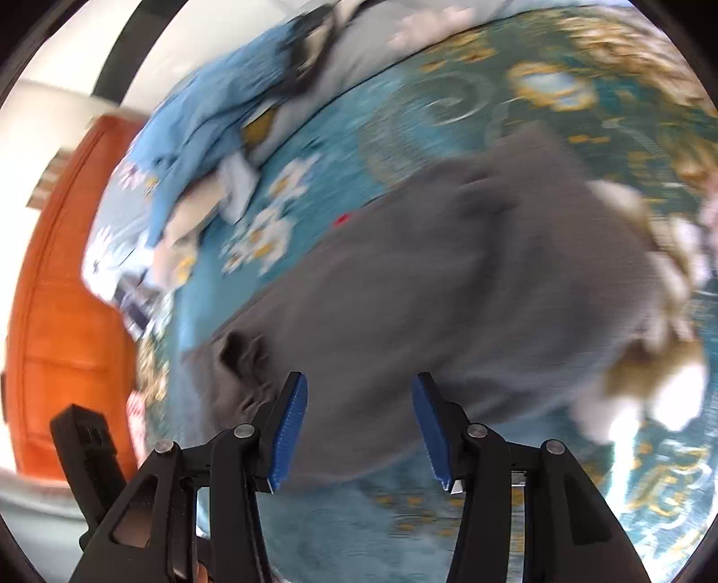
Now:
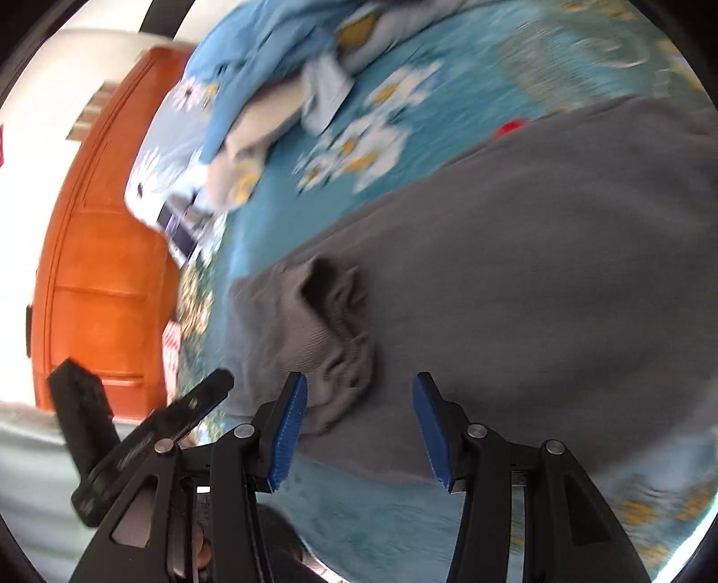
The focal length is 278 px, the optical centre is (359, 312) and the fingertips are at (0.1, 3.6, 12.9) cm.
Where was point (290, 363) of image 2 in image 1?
[222, 408]
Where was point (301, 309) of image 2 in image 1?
[222, 370]
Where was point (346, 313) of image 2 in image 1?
[255, 369]
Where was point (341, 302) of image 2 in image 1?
[249, 362]
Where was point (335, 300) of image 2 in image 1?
[244, 361]
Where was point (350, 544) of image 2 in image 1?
[299, 555]
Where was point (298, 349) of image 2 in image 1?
[226, 397]
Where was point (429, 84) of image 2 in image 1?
[309, 176]
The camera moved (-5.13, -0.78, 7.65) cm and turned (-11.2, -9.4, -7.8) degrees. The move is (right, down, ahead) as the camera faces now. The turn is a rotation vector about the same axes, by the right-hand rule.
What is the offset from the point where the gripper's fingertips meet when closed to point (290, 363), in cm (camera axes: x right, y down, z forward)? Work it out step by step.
In image 1: (222, 408)
Lens distortion: too large to triangulate
Depth by eye ≈ 19.2 cm
Right of the camera ≈ -4.9 cm
Down from the camera ≈ 3.7 cm
From the fingertips = (right, down, depth) - fingertips = (-4.9, 3.7, 19.2) - (0.1, 3.6, 12.9) = (-5.0, 0.1, 6.3) cm
Between the fingers? no
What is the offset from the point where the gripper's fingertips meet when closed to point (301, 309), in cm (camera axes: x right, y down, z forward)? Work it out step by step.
In image 1: (222, 370)
Lens distortion: too large to triangulate
Depth by eye ≈ 18.3 cm
Right of the camera = (x - centre x) * depth / focal length = (301 - 359) * 18.3 / 278 = -3.8 cm
Down from the camera = (y - centre y) * depth / focal length = (309 - 312) * 18.3 / 278 = -0.2 cm
From the fingertips = (right, down, depth) - fingertips = (-3.8, -0.2, 18.3) - (0.1, 3.6, 12.9) = (-3.9, -3.8, 5.4) cm
Between the fingers? no
